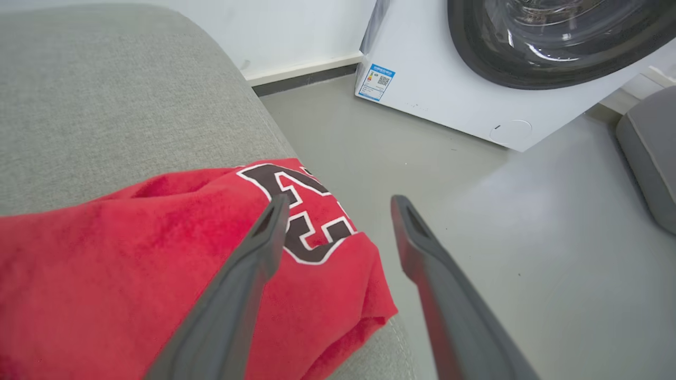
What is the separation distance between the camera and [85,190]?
0.482 ft

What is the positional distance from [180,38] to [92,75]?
8.7cm

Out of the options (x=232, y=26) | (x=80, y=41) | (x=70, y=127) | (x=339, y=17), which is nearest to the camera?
(x=70, y=127)

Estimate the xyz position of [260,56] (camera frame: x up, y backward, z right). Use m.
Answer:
(0.302, -0.593, -0.177)

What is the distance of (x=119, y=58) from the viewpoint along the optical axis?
201mm

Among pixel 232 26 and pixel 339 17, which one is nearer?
pixel 232 26

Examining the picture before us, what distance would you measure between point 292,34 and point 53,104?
529mm

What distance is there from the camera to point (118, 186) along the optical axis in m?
0.154

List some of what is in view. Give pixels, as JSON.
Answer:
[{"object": "grey floor", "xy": [501, 211]}, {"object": "garment", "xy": [131, 264]}, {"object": "white washing machine", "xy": [476, 68]}]

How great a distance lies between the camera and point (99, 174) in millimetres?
153

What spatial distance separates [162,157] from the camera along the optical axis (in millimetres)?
173

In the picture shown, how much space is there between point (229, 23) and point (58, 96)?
0.412 meters

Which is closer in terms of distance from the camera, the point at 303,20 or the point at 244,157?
the point at 244,157

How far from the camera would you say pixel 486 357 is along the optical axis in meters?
0.051

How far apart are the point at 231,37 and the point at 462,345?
0.622 metres

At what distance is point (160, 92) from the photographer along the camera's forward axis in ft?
0.651

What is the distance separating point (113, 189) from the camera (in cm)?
15.3

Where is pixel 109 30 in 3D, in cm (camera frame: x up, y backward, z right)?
(13.5, -21.3, -19.7)
